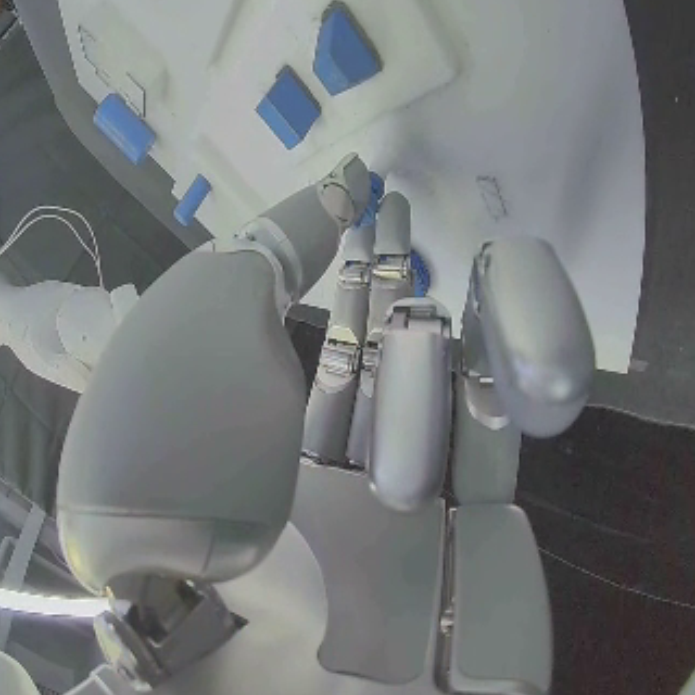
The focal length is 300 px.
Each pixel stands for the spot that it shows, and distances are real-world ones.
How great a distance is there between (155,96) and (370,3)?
0.174 m

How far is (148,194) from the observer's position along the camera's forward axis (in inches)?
17.53

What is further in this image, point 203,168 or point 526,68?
point 203,168

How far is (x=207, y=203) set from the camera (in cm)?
26.2

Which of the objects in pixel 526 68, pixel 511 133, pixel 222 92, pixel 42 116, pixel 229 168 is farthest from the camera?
pixel 42 116

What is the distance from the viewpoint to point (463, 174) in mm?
115

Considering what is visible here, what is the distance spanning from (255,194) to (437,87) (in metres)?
0.166

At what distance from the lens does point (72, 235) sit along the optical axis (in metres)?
0.794

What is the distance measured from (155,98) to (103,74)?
63 millimetres

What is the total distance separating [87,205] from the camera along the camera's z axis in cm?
81.2

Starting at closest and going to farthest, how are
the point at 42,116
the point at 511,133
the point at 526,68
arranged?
the point at 526,68, the point at 511,133, the point at 42,116

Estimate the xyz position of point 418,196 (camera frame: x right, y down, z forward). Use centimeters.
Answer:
(3.7, -5.9, 13.9)

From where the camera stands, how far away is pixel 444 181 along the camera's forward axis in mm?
123

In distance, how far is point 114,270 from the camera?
909 millimetres

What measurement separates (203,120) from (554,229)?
219mm

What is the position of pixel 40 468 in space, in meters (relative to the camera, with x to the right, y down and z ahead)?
(-1.290, 0.498, 0.802)

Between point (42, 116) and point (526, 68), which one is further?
point (42, 116)

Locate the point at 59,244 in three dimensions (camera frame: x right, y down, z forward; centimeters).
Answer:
(-112.9, -29.4, 76.7)

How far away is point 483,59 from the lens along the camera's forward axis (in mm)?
72

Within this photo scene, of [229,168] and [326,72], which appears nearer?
[326,72]

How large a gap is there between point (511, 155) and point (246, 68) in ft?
0.408

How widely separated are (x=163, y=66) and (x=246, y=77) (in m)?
0.076

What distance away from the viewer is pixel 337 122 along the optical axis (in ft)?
0.374
